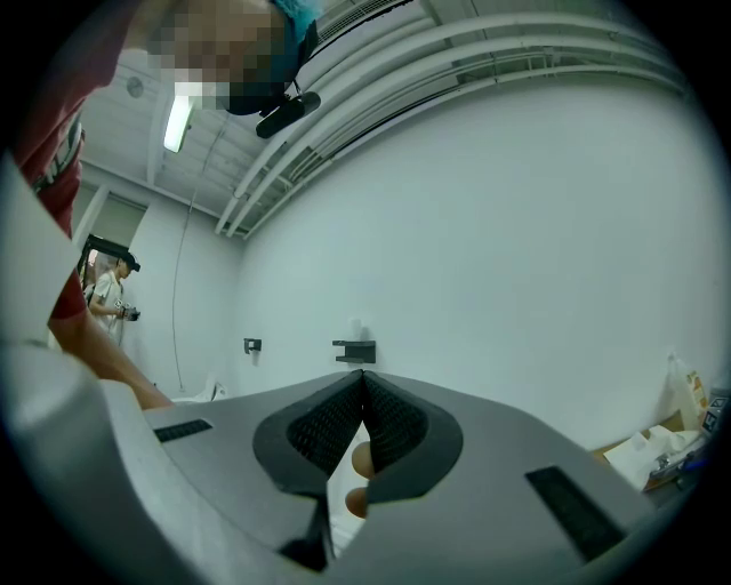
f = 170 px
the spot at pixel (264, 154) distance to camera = 1058 millimeters
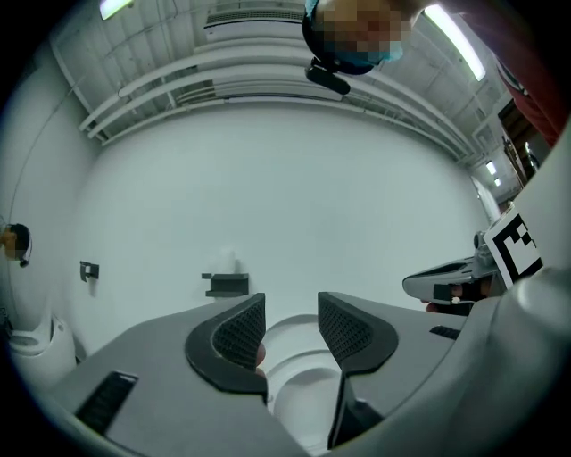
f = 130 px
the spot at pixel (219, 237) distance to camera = 548 millimeters
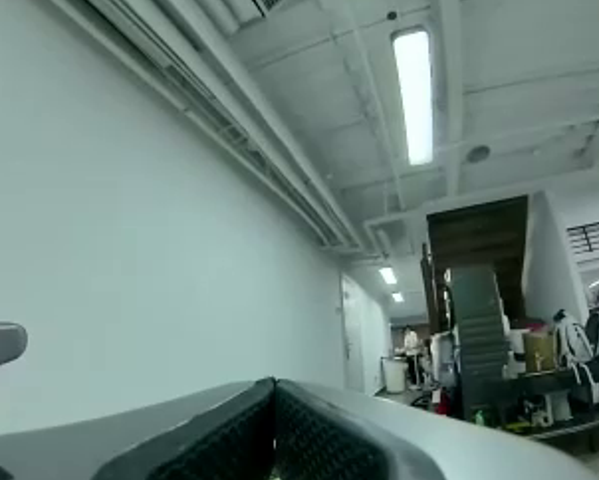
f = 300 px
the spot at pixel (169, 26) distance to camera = 1101 millimeters
